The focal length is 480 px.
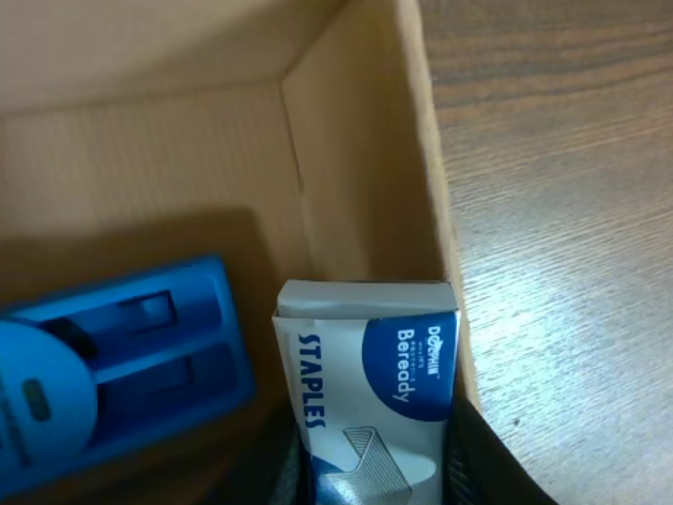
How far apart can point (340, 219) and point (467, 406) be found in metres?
0.08

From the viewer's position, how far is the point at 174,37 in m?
0.12

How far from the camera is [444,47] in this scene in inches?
7.65

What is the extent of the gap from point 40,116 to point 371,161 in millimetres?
110

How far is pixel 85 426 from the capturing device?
0.485 ft

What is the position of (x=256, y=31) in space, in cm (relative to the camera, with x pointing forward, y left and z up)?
(12.0, 2.0, 5.5)

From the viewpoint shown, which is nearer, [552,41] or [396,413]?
[396,413]

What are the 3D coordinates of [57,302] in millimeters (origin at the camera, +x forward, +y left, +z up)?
(145, 81, -15)

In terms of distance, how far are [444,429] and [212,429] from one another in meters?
0.13

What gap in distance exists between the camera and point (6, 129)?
0.16m

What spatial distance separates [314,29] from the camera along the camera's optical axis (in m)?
0.12

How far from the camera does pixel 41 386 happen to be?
0.14m

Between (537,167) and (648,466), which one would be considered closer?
(537,167)

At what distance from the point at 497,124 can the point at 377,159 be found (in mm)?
115

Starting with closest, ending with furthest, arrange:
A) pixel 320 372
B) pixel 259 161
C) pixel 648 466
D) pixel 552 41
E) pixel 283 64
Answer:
pixel 320 372 < pixel 283 64 < pixel 259 161 < pixel 552 41 < pixel 648 466

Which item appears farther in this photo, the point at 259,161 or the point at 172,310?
the point at 259,161

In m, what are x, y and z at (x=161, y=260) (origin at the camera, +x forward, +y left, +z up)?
(0.173, 0.061, -0.003)

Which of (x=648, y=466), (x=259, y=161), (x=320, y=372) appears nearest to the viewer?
(x=320, y=372)

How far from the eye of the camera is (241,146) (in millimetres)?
176

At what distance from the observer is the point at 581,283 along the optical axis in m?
0.23

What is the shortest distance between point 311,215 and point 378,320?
110 mm

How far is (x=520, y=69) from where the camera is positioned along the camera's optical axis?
0.21m

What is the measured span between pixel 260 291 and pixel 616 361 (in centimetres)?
20.1
